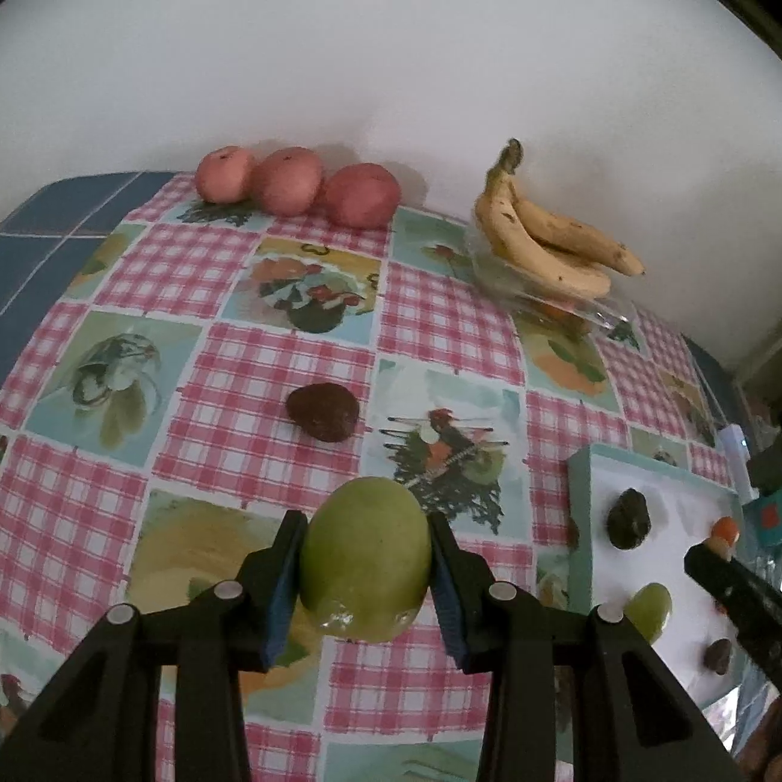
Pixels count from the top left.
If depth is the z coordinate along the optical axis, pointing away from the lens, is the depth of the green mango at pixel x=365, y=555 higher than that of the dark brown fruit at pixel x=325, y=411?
no
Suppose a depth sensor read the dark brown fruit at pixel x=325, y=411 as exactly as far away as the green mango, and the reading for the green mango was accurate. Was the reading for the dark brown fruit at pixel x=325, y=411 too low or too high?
too low
